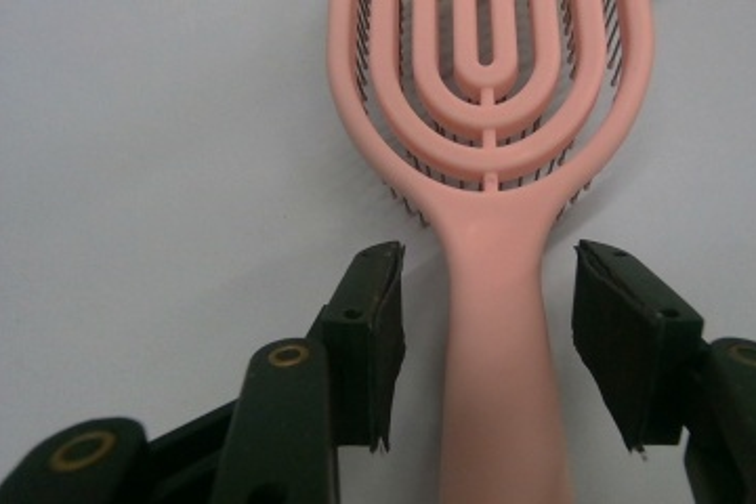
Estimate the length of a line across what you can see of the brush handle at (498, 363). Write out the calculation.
Real span ≈ 2.1 cm
Opposite edges: (448, 363), (551, 363)
Apparent span = 551 − 448 = 103 px
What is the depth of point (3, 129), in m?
0.13
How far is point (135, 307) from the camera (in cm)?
11.6
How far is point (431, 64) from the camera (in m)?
0.10
